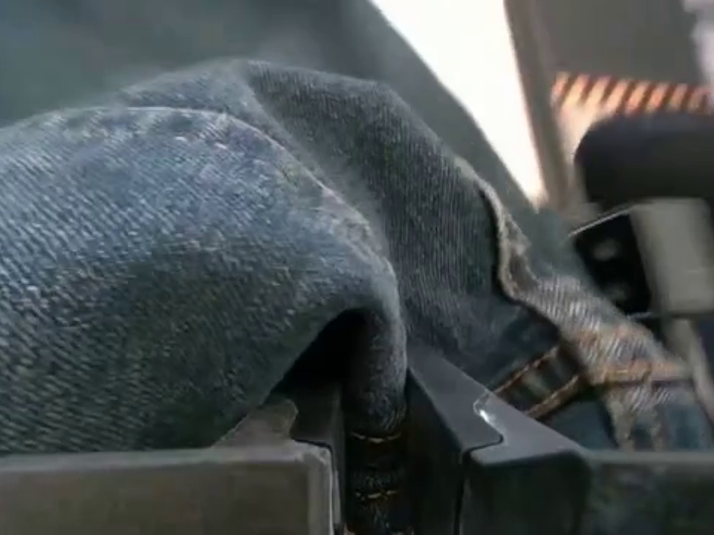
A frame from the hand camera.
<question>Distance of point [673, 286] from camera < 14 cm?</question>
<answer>No</answer>
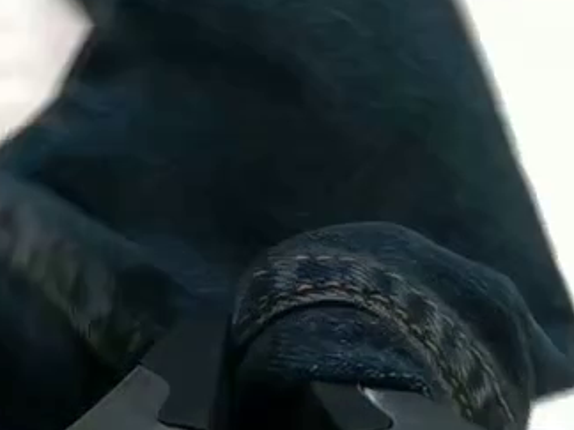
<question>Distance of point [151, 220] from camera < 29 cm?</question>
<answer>Yes</answer>
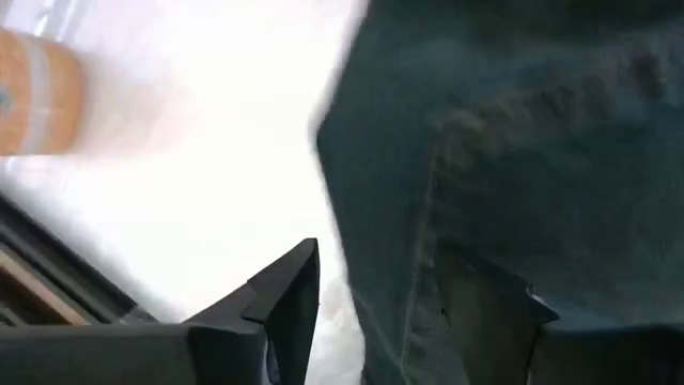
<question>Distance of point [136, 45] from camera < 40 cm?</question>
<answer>Yes</answer>
